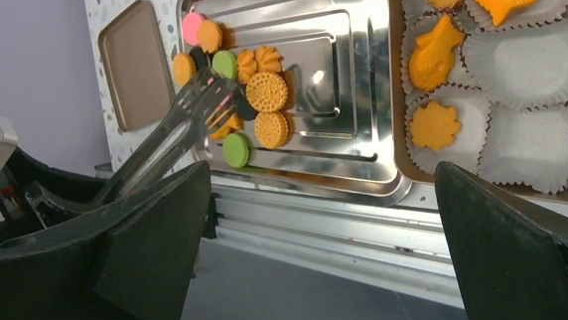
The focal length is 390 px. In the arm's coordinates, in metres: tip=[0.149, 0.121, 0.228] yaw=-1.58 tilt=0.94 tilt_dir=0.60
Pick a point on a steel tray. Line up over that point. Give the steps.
Steel tray: pixel (328, 9)
Spot straight below the gripper: (486, 115)
Gap right in the picture: about -0.165 m
Gap up in the picture: about 0.096 m
Picture right, in the arm's axes = (cos(yaw), sin(yaw)) = (cos(-1.58), sin(-1.58)) = (-0.009, -1.000)
Picture up, in the arm's axes = (-sin(yaw), cos(yaw)) = (1.000, -0.009)
Move = gap right * picture right + gap up * picture up = -0.165 * (-0.009, -1.000) + 0.096 * (1.000, -0.009) = (0.097, 0.164) m
Target = tip + move = (0.149, 0.121) + (0.097, 0.164) = (0.246, 0.285) m
Length of the move = sqrt(0.097^2 + 0.164^2) = 0.191 m
Lined up before moving (within 0.02 m)? 0.191 >= 0.02, so no
